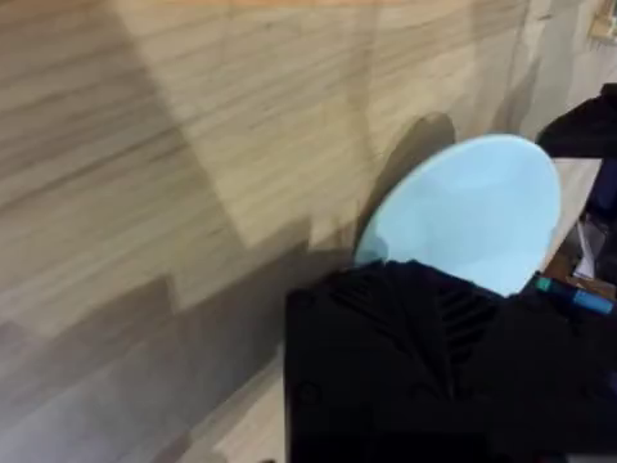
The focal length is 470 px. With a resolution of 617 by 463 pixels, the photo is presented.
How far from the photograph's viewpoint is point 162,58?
9.3 cm

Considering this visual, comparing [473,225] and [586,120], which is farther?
[586,120]

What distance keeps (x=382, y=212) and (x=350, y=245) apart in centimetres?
2.2

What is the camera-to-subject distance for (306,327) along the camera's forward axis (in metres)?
0.148

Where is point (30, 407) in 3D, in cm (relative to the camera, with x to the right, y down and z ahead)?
(-5.9, 3.7, 9.5)

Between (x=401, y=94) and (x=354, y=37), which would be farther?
(x=401, y=94)

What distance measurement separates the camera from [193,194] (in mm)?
113

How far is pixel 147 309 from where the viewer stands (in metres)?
0.113

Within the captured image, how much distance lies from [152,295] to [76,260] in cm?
2.4

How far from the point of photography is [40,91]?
7.6 cm

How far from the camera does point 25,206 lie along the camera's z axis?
8.0cm

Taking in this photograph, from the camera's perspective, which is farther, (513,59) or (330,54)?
(513,59)

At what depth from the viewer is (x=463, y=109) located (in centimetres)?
24.2

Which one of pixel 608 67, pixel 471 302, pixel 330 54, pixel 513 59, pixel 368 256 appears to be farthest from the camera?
pixel 608 67

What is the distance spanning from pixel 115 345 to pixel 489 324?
0.378 ft

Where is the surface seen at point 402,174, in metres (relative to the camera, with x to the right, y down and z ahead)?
(0.038, -0.023, 0.191)

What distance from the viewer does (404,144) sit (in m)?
0.191

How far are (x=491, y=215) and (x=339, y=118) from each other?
0.309 feet

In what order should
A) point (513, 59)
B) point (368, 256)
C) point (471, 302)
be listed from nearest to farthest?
point (471, 302) → point (368, 256) → point (513, 59)

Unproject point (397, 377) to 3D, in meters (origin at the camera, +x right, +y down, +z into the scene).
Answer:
(0.025, 0.041, 0.133)

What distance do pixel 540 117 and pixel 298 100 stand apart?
325mm

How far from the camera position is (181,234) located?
0.374ft
